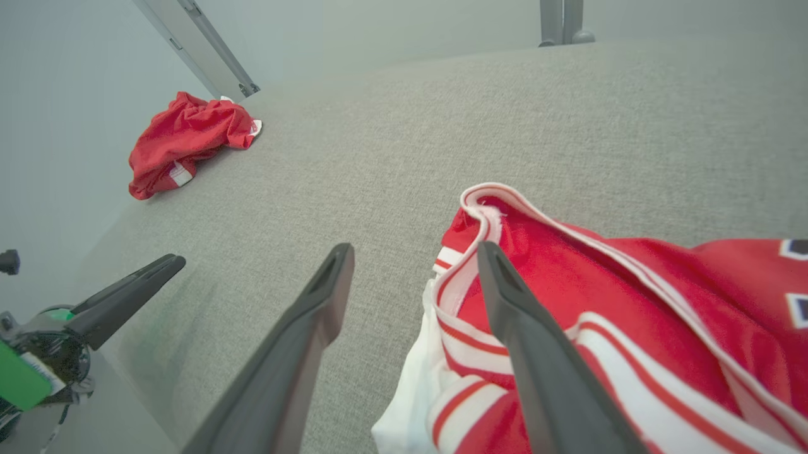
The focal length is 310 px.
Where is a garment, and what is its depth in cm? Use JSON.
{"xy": [200, 125], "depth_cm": 40.5}
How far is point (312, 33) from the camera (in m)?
0.77
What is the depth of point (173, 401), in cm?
22.0
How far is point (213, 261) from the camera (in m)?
0.29
